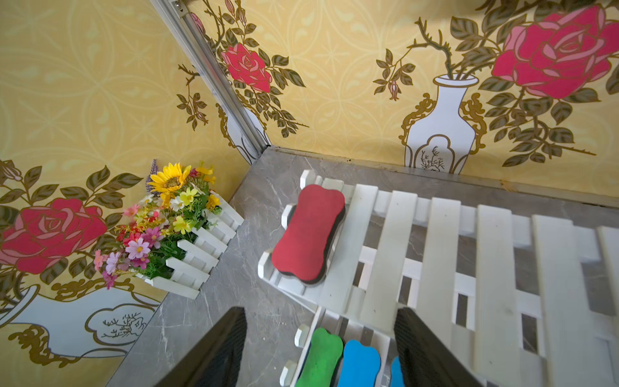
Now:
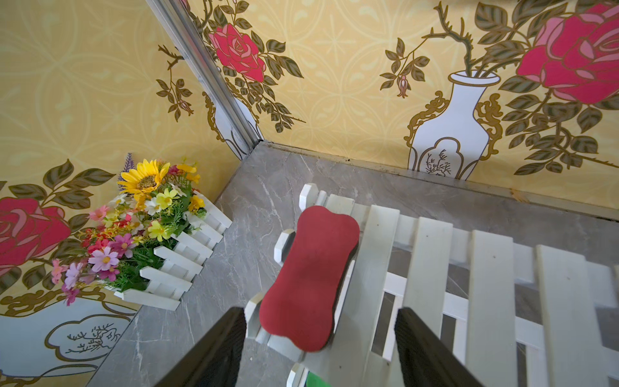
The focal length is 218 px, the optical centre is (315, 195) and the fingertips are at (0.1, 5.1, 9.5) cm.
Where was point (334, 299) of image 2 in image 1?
[325, 246]
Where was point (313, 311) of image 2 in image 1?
[310, 255]
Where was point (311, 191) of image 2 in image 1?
[309, 175]
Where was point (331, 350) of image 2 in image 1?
[324, 284]
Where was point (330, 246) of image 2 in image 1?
[323, 212]
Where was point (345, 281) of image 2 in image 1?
[335, 236]
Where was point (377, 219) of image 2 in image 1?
[359, 194]
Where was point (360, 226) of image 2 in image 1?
[346, 198]
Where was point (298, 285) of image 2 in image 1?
[299, 239]
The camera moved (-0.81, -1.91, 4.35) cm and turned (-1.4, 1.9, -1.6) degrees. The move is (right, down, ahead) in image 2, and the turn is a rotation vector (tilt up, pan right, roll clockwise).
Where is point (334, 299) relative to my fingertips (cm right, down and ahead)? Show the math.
Same point in image 1: (325, 246)
Lens distortion: small
Corrected for the turn = (325, 246) rotated by (1.4, -1.9, 1.6) degrees = (316, 241)
Parallax in y = 241 - 299 = -58 px
Pixels from centre = 241 - 195 = 46 px
Depth = (focal length * move down - pixels from centre * move ahead) / parallax = (218 * (-1.91) - 46 * 4.35) / (-58) = (-416.38 - 200.1) / (-58) = -616.48 / (-58) = 10.6 cm
Right of the camera ~ 0.9 cm
Down from the camera ~ 4.7 cm
Offset = (right, down, depth) - fingertips = (0.9, 4.7, 10.6) - (0.1, 5.1, 9.5) = (0.8, -0.4, 1.1) cm
Between the fingers? maybe
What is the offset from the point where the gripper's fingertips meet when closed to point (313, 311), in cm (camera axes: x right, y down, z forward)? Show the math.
Same point in image 1: (310, 255)
Lens distortion: small
Corrected for the turn = (310, 255) rotated by (1.4, -1.9, 1.6) degrees = (301, 249)
Parallax in y = 249 - 311 = -62 px
Pixels from centre = 249 - 195 = 54 px
Depth = (focal length * move down - pixels from centre * move ahead) / parallax = (218 * (-1.91) - 54 * 4.35) / (-62) = (-416.38 - 234.9) / (-62) = -651.28 / (-62) = 10.5 cm
Right of the camera ~ -0.1 cm
Down from the camera ~ 5.3 cm
Offset = (right, down, depth) - fingertips = (-0.1, 5.3, 10.5) - (0.1, 5.1, 9.5) = (-0.2, 0.2, 1.0) cm
Between the fingers? maybe
